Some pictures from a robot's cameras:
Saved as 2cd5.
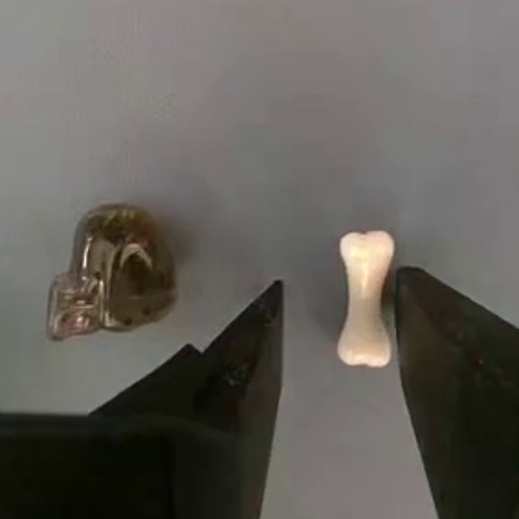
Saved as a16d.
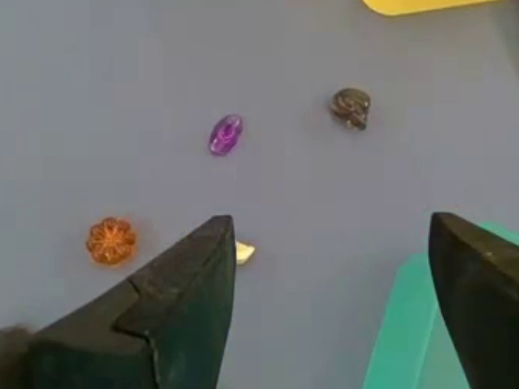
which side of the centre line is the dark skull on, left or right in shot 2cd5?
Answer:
left
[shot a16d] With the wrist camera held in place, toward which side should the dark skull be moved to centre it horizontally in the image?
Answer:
left
